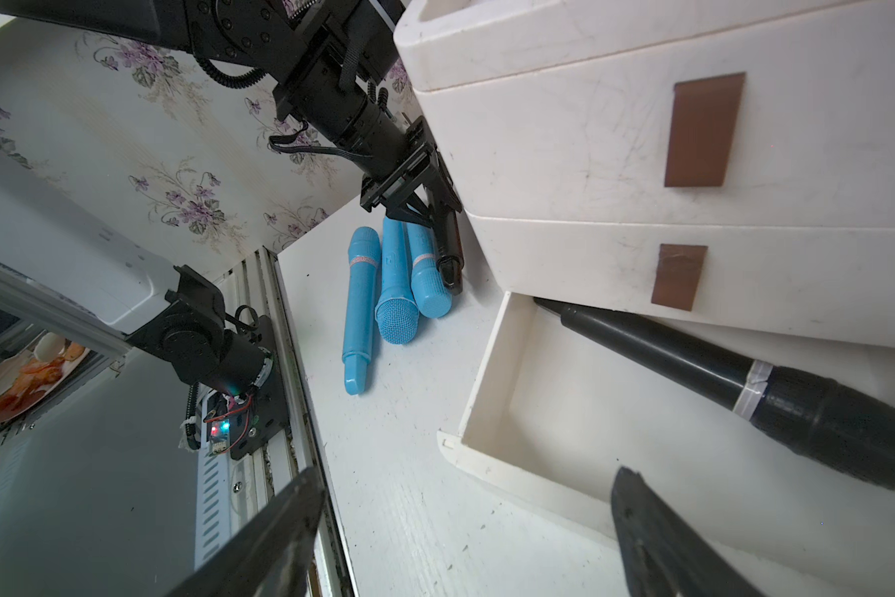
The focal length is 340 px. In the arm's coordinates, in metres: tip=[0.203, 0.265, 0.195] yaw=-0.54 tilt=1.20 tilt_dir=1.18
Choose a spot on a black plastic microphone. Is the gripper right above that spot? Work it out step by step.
Black plastic microphone: at (824, 419)
Spot straight below the gripper: (558, 557)
Gap right in the picture ≈ 0.157 m
Gap up in the picture ≈ 0.049 m
Picture right, in the arm's axes = (cos(yaw), sin(yaw)) = (cos(-0.54), sin(-0.54)) = (0.858, -0.514)
Picture up, in the arm's axes = (-sin(yaw), cos(yaw)) = (0.514, 0.858)
Move = gap right × picture right + gap up × picture up = 0.157 × (0.858, -0.514) + 0.049 × (0.514, 0.858) = (0.160, -0.039) m
New position = tip + move = (0.203, 0.265) + (0.160, -0.039) = (0.363, 0.226) m
Distance to move = √(0.160² + (-0.039)²) = 0.165 m
Lined up (within 0.02 m)? 0.165 ≥ 0.02, so no
